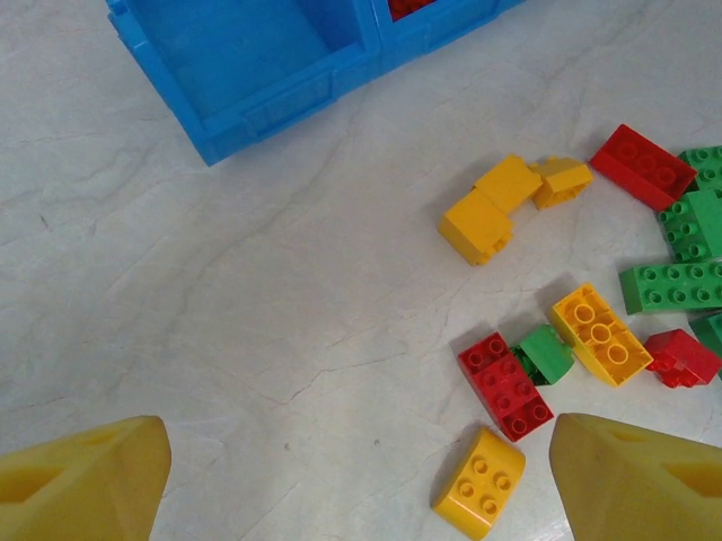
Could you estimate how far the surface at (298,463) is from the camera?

29.3 centimetres

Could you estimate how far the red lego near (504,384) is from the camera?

28.5 centimetres

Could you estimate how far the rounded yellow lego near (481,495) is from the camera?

26.7 centimetres

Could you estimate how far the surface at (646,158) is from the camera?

32.5 centimetres

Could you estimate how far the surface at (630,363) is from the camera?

28.6 centimetres

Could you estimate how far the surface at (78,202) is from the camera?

35.4 centimetres

